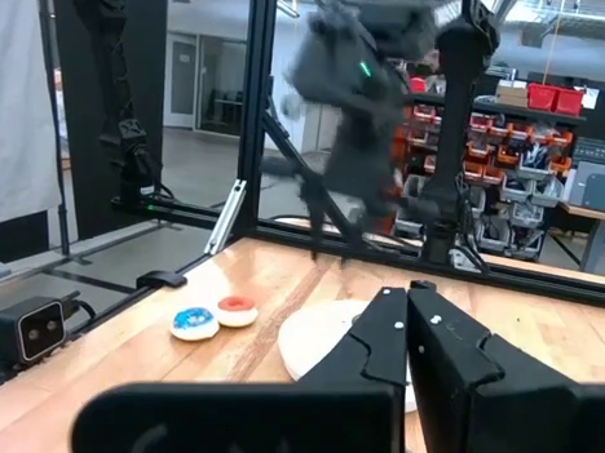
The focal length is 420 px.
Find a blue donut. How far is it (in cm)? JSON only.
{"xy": [194, 318], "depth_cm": 45.9}
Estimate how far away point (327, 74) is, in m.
0.332
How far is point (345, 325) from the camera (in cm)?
51.3
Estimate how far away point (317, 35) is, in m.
0.335
